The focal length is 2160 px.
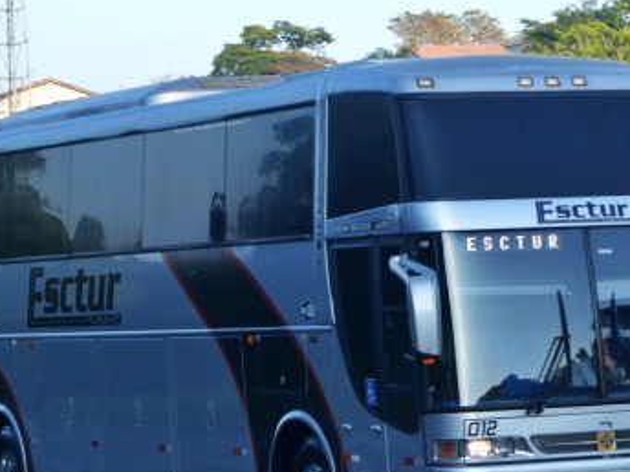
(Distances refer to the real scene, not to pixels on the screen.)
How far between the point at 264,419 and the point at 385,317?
223 cm

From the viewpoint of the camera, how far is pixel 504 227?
1488 centimetres

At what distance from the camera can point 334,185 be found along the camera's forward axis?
51.8ft

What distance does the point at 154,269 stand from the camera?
18603 mm

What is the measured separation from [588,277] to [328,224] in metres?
2.03

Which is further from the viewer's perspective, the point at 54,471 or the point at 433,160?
the point at 54,471

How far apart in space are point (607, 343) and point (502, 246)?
3.26 feet

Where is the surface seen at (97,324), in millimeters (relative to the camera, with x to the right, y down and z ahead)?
(-1972, 807, 19639)

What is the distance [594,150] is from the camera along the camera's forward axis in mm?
15499

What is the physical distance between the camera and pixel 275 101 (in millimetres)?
16773

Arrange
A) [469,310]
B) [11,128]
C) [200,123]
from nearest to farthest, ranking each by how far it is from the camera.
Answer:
[469,310], [200,123], [11,128]

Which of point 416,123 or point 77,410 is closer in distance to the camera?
point 416,123

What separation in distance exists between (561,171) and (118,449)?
596 centimetres

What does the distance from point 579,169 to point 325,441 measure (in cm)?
280

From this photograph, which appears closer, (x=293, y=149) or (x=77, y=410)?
(x=293, y=149)

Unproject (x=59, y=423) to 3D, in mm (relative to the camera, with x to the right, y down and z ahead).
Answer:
(-2434, 1789, 20587)

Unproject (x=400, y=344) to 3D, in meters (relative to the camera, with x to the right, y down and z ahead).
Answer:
(0.59, 0.76, 15.05)

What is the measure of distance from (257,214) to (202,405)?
1.99 m

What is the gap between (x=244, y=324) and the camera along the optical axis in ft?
56.6

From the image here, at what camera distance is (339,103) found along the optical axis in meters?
15.8

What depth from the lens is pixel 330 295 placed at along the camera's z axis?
15.9 meters

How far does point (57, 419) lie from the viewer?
2064cm

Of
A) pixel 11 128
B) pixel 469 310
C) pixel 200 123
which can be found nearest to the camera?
pixel 469 310
